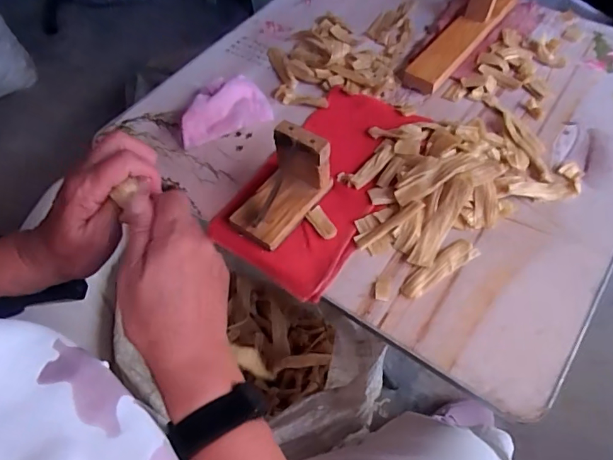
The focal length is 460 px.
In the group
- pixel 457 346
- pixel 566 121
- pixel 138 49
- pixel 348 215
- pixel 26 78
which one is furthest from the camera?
pixel 138 49

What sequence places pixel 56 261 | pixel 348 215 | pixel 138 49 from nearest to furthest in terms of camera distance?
pixel 56 261 → pixel 348 215 → pixel 138 49

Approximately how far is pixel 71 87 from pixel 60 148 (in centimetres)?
52.2

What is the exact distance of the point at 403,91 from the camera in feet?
2.05

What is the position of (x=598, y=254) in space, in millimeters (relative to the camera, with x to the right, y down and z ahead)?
(300, 25, 472)

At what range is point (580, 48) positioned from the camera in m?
0.67

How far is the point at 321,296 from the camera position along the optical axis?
45.9 cm

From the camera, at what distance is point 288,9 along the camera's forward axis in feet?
2.44

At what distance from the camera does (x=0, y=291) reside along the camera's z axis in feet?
1.17

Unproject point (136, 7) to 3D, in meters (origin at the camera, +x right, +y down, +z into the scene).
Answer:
(-0.562, -0.736, 1.521)

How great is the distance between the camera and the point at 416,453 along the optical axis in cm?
40.5

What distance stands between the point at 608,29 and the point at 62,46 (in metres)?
1.50

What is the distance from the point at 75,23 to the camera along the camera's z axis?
1.50m

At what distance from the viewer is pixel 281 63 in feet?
2.17

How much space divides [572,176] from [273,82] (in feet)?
1.32

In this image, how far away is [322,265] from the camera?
47.5 centimetres

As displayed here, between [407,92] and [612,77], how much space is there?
0.28 meters

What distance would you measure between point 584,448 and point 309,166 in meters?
0.71

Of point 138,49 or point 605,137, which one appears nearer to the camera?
point 605,137

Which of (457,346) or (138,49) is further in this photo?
(138,49)

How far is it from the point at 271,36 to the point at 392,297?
466 millimetres

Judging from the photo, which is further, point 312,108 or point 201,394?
point 312,108

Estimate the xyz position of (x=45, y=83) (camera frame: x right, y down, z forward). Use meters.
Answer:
(-0.828, -0.464, 1.458)
